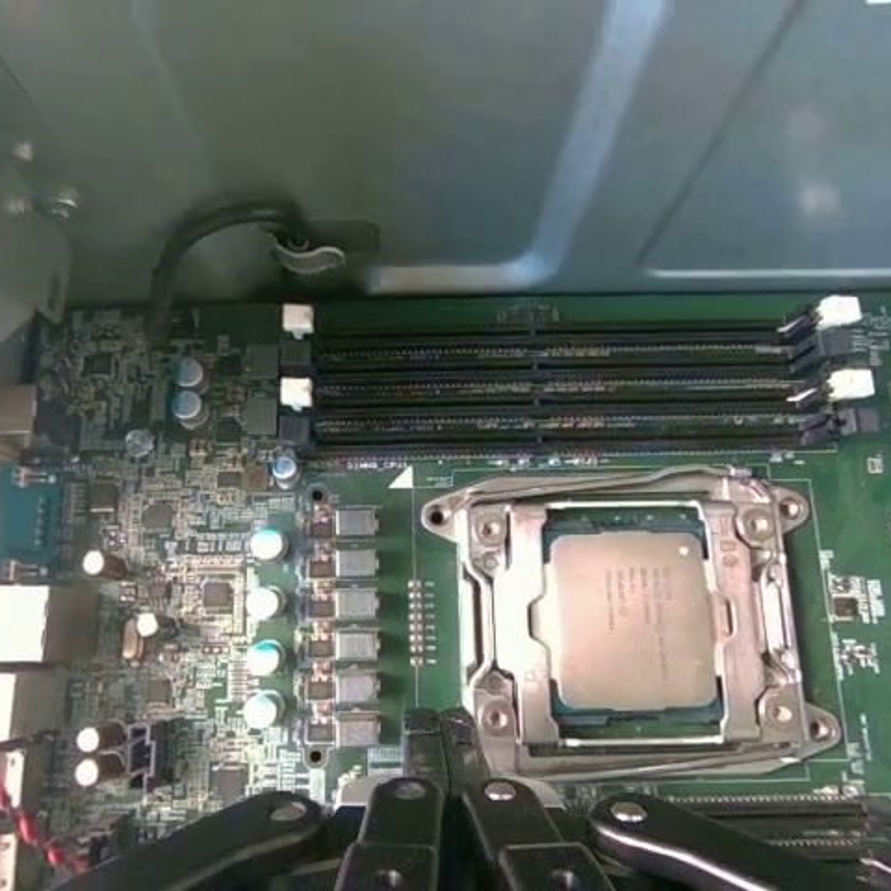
Operator: What's the minimum gripper opening that fits around the cpu, in m?
Robot: about 0.045 metres
Operator: How long would a straight line from the closed cover at (767, 559) to the cpu at (619, 630) be, in m?
Robot: about 0.044 metres
Operator: Can you tell how far the cpu is from the camera, in m?
Robot: about 0.182 metres
